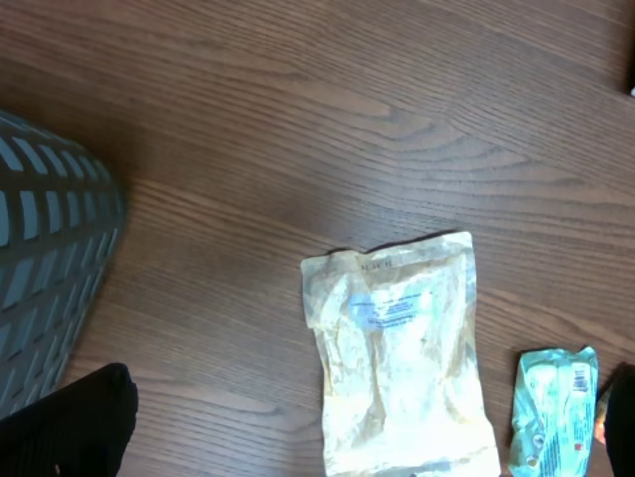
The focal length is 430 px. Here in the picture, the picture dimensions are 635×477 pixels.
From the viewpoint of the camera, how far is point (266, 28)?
1.160ft

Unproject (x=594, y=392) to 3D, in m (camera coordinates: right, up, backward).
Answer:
(0.253, -0.141, -0.370)

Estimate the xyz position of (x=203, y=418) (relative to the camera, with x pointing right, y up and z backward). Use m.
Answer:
(-0.103, -0.163, -0.398)

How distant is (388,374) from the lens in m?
0.36

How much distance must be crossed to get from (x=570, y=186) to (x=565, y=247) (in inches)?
2.18

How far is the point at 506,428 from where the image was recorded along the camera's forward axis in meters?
0.40

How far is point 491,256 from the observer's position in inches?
14.80

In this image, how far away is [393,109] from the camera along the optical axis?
36.1 cm

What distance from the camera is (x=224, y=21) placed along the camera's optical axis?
353 millimetres

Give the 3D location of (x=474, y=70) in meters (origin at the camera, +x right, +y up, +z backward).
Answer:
(0.134, 0.143, -0.356)

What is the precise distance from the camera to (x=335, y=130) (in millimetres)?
363

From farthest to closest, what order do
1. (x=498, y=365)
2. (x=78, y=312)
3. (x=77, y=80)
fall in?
(x=498, y=365), (x=77, y=80), (x=78, y=312)

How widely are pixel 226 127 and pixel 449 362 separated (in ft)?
0.90

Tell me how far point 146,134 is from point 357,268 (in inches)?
8.13

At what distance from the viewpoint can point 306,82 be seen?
359mm

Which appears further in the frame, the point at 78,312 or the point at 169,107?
the point at 169,107

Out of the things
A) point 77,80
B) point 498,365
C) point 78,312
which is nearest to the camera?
point 78,312

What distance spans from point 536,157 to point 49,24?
1.364 feet

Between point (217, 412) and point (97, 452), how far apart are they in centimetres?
33.4

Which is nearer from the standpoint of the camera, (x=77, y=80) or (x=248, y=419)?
(x=77, y=80)

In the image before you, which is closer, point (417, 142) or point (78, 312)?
point (78, 312)

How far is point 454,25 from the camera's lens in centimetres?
35.1

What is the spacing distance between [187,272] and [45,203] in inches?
6.56
